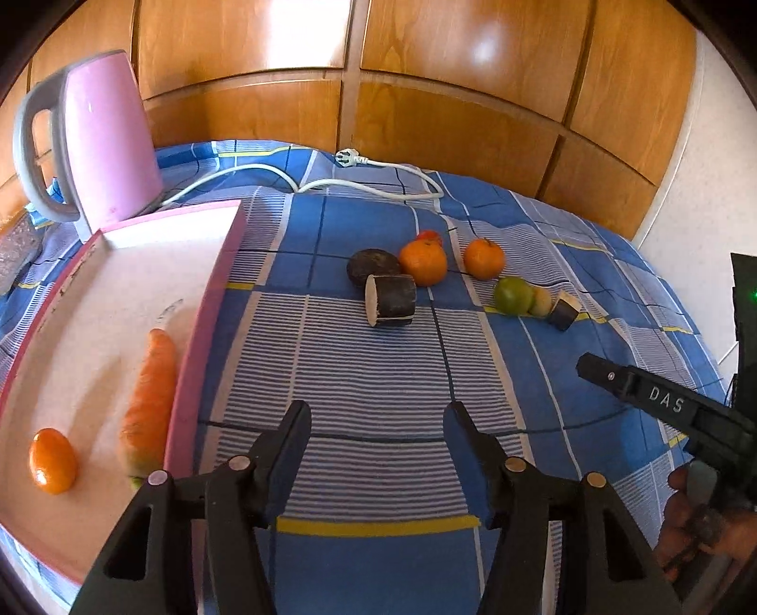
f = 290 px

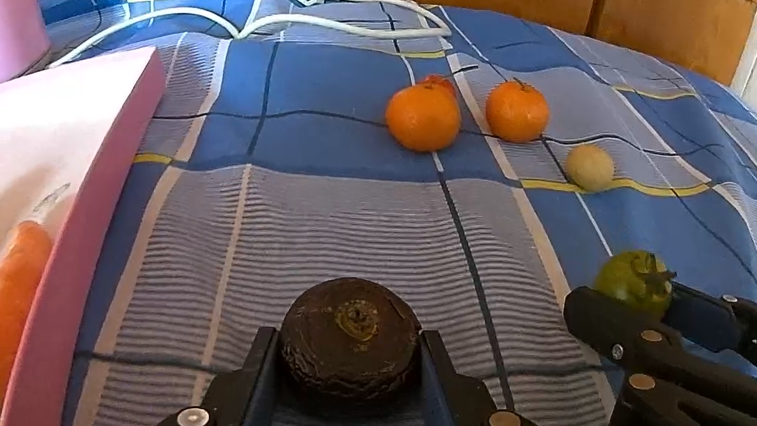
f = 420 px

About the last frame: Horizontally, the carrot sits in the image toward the left.
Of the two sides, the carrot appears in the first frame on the left.
